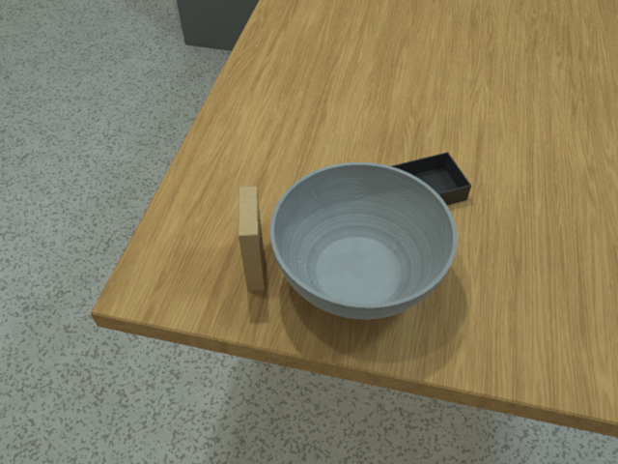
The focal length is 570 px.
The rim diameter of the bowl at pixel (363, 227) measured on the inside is 0.171 metres.
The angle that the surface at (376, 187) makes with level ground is 69°.
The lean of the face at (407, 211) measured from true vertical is 30°.
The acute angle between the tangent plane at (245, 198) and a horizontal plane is 0°.
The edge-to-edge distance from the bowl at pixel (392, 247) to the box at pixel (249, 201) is 0.011 metres.
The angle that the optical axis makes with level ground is 51°.
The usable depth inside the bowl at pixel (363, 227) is 0.072 metres.
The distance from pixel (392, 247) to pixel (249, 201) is 0.169 metres.
